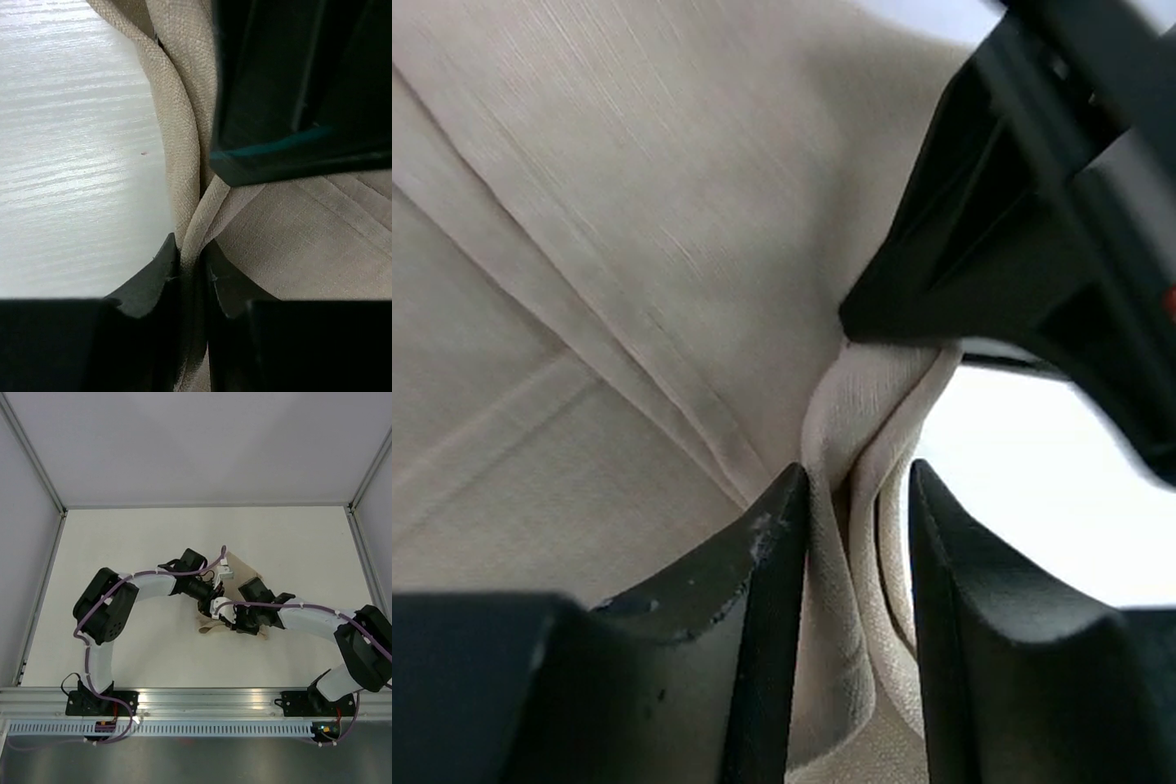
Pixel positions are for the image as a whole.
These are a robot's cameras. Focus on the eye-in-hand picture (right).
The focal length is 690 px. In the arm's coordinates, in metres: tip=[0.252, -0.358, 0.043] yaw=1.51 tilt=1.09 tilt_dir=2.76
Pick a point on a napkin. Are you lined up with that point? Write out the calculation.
Napkin: pixel (553, 231)
Going straight down, the gripper lands at: (852, 478)
Error right in the image ≈ -0.058 m
Error up in the image ≈ 0.056 m
Image right, in the arm's axes = (cos(yaw), sin(yaw)) = (cos(1.51), sin(1.51)) = (0.061, 0.998)
Image up, in the arm's axes = (-sin(yaw), cos(yaw)) = (-0.998, 0.061)
Move = error right · image right + error up · image up = -0.058 · (0.061, 0.998) + 0.056 · (-0.998, 0.061) = (-0.059, -0.054) m
Goal = tip + move = (0.252, -0.358) + (-0.059, -0.054) = (0.193, -0.412) m
Distance to move = √((-0.059)² + (-0.054)²) = 0.080 m
Lined up (within 0.02 m)? 0.080 ≥ 0.02, so no
